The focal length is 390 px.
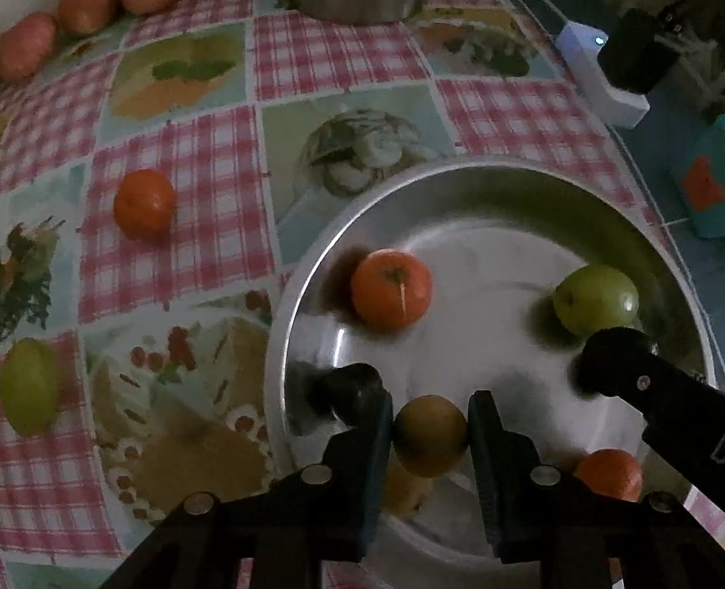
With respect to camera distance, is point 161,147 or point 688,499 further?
point 161,147

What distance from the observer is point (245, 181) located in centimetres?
21.2

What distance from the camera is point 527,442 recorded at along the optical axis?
88 millimetres

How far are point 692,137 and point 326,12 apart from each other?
0.373 meters

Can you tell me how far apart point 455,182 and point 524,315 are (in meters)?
0.079

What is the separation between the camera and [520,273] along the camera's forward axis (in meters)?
0.201

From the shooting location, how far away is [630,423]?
6.81 inches

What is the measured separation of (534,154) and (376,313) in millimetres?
161

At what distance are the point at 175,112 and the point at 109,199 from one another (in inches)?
2.91

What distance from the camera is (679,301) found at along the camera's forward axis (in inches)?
6.76

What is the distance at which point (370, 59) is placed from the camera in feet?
0.819

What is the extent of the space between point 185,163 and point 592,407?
27.5 cm

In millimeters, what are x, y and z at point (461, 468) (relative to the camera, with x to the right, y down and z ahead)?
(45, 83, 169)

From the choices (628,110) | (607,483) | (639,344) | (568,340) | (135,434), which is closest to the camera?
(639,344)

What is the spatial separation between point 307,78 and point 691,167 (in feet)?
0.981

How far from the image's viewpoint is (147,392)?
0.172 meters

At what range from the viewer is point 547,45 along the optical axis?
28.0cm

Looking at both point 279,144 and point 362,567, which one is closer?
point 362,567

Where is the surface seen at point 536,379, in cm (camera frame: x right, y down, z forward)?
(8.8, 4.4, 18.4)

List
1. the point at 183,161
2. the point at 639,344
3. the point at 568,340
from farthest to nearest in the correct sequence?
1. the point at 183,161
2. the point at 568,340
3. the point at 639,344

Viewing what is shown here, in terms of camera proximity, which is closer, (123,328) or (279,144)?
(123,328)

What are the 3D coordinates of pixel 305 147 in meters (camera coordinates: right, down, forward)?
(-0.036, -0.087, 0.221)

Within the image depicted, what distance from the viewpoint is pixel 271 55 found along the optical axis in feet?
0.811
